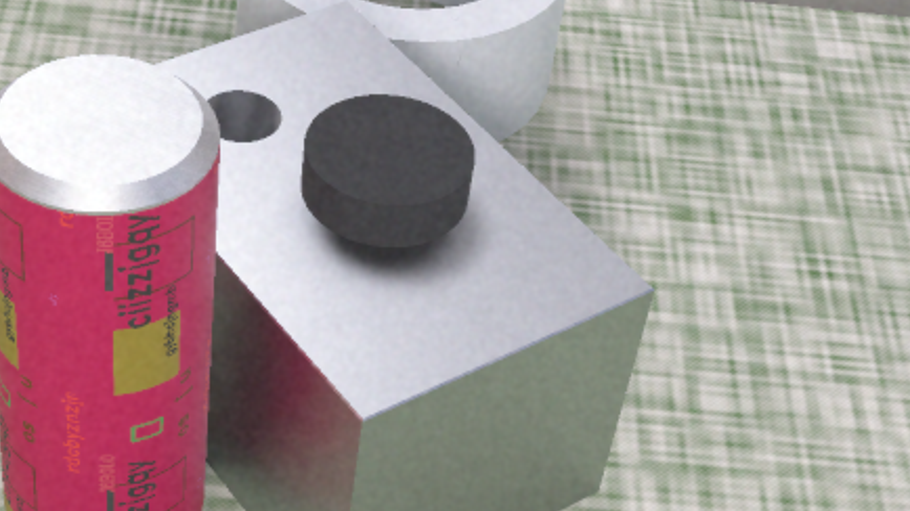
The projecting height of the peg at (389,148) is 14 mm.
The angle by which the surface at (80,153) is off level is 0 deg.
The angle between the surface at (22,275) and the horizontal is 90 deg.
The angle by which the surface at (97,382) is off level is 90 deg.
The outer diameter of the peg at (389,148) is 44 mm.
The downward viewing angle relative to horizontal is 42 deg.
